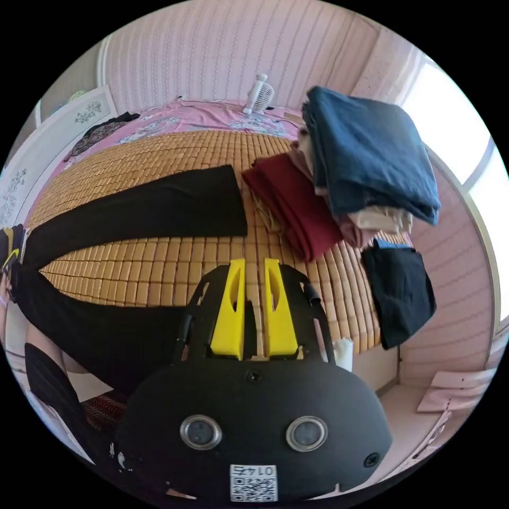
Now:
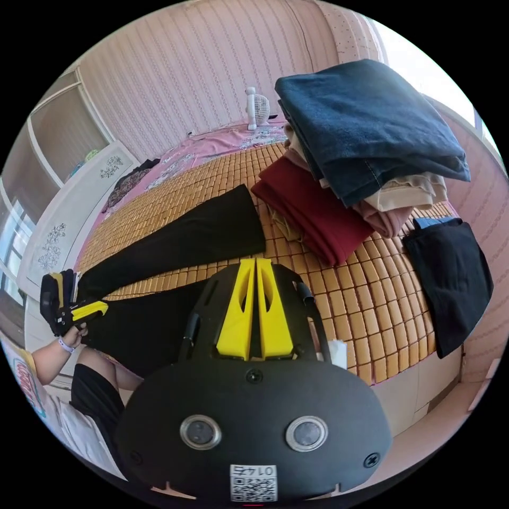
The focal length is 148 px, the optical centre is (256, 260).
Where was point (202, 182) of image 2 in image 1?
[184, 149]
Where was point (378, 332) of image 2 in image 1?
[335, 321]
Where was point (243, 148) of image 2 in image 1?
[233, 129]
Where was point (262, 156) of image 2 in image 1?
[252, 143]
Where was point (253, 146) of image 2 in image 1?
[244, 130]
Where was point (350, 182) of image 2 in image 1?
[344, 199]
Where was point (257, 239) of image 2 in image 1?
[239, 224]
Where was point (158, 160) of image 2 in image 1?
[138, 115]
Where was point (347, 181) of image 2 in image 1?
[342, 198]
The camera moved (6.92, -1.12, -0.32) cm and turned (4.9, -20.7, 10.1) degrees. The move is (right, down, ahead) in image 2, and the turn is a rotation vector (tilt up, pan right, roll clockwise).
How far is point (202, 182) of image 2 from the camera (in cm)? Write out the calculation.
Same point in image 1: (184, 149)
Lens distortion: too large to triangulate
Depth by eye ~ 58.6 cm
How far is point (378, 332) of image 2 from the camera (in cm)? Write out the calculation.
Same point in image 1: (335, 321)
Lens distortion: too large to triangulate
Depth by eye ~ 18.8 cm
